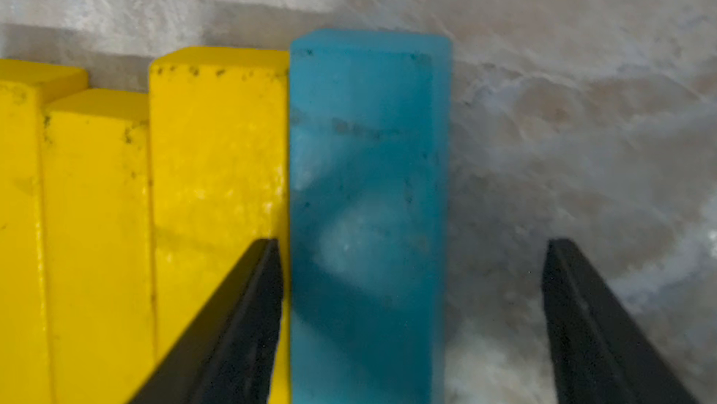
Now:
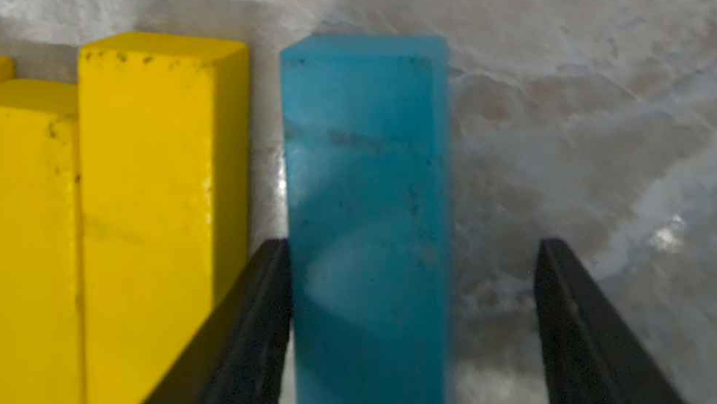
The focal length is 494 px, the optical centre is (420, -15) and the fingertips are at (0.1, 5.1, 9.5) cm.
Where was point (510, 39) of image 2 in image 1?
[567, 40]
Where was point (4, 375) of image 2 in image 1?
[86, 370]
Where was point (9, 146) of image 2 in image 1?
[88, 151]
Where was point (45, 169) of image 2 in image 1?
[122, 173]
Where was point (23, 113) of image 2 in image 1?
[101, 120]
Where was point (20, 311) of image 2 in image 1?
[99, 309]
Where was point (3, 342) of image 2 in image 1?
[84, 338]
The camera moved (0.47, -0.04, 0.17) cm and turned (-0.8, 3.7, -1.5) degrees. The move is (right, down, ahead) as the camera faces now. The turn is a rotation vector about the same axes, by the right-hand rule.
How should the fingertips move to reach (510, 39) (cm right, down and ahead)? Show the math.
Same point in image 1: (567, 40)
Lens distortion: small
Without the rotation = (567, 40) rotated by (0.8, -3.7, 1.5) degrees = (531, 36)
Parallax in x = 531 - 510 = 21 px
Pixels from centre = 531 - 420 = 111 px
Depth = (focal length * move right - pixels from centre * move ahead) / parallax = (494 * 0.47 - 111 * 0.17) / 21 = (232.18 - 18.87) / 21 = 213.31 / 21 = 10.2 cm
Right of the camera = (x - centre x) * depth / focal length = (510 - 420) * 10.2 / 494 = 1.9 cm
Down from the camera = (y - centre y) * depth / focal length = (39 - (-15)) * 10.2 / 494 = 1.1 cm
From the fingertips = (right, down, depth) - fingertips = (1.9, 1.1, 10.2) - (0.1, 5.1, 9.5) = (1.8, -4.0, 0.7) cm
Between the fingers? no
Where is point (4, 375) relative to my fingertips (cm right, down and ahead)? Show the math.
Same point in image 1: (86, 370)
Lens distortion: small
Without the rotation = (86, 370) rotated by (0.8, -3.7, 1.5) degrees = (31, 368)
Parallax in x = 31 - 4 = 27 px
Pixels from centre = 31 - 420 = -389 px
Depth = (focal length * move right - pixels from centre * move ahead) / parallax = (494 * 0.47 - (-389) * 0.17) / 27 = (232.18 - (-66.13)) / 27 = 298.31 / 27 = 11.0 cm
Right of the camera: about -9.3 cm
Down from the camera: about 8.2 cm
From the fingertips = (right, down, depth) - fingertips = (-9.3, 8.2, 11.0) - (0.1, 5.1, 9.5) = (-9.4, 3.1, 1.5) cm
Between the fingers? no
